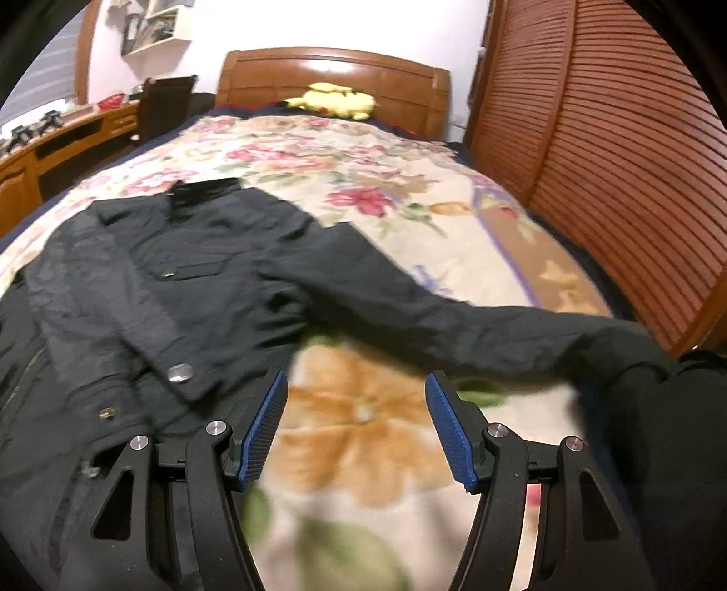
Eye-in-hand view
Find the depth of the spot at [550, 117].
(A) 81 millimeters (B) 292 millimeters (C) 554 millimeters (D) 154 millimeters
C
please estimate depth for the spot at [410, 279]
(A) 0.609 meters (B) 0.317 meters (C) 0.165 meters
B
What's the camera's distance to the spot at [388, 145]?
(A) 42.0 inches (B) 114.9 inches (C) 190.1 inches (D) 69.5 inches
A
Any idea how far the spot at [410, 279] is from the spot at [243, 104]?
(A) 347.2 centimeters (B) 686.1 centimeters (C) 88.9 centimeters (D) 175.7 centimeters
D
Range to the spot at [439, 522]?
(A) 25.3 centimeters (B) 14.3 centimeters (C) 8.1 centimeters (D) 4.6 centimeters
B
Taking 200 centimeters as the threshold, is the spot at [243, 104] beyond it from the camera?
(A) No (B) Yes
A
